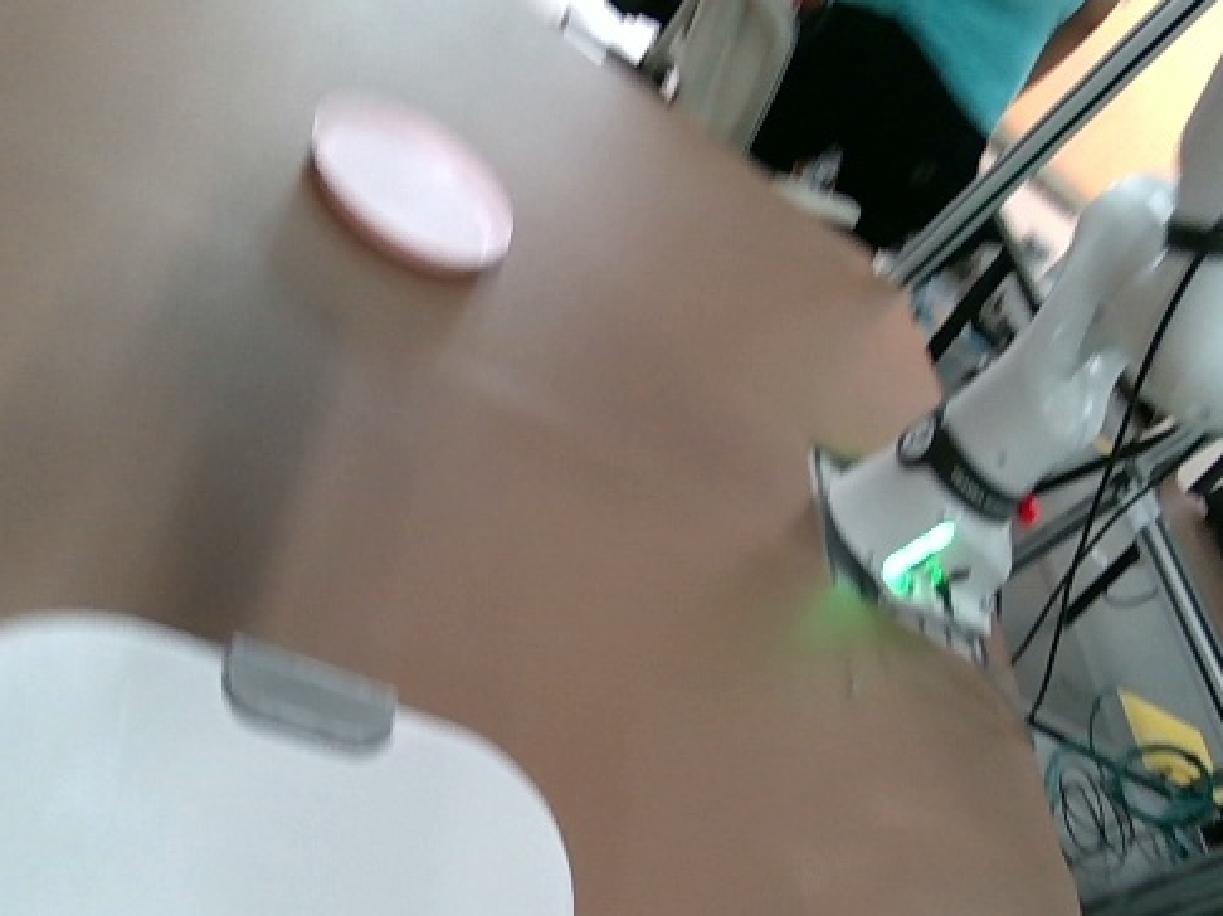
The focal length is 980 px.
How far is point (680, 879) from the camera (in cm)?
62.8
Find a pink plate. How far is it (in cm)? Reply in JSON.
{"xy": [413, 184], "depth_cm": 87.7}
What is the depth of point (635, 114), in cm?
131.6
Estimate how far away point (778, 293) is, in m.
1.26
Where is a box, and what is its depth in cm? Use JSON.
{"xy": [376, 821], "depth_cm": 35.2}
